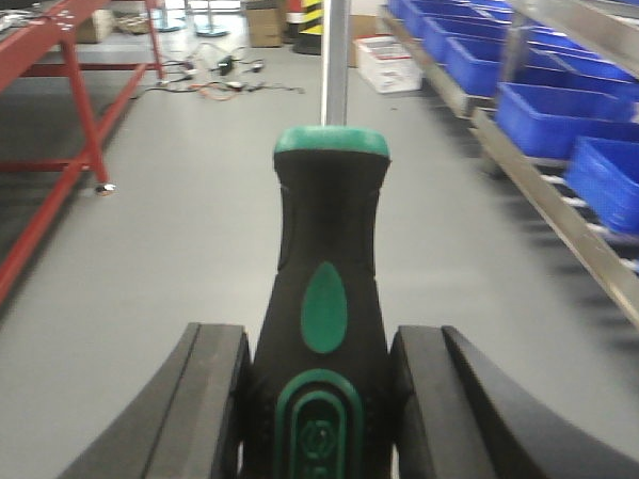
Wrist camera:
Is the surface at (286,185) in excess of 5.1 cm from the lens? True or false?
True.

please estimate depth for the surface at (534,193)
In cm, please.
That's 175.5 cm.

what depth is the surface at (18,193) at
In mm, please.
Close to 2254 mm.

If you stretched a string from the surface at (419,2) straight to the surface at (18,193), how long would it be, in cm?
The distance is about 247.5 cm.

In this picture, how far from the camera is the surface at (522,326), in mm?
The camera is 1679 mm from the surface at (522,326).

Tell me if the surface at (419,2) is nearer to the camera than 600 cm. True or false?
True.

